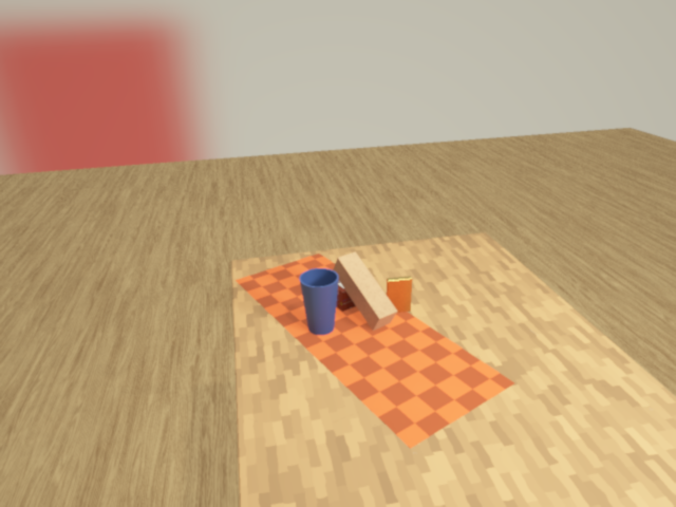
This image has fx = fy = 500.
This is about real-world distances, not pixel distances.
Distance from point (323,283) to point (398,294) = 5.8 inches
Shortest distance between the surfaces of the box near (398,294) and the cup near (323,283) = 4.0 inches
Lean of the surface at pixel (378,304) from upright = 62 deg
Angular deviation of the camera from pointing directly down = 63 deg
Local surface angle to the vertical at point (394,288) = 0 deg
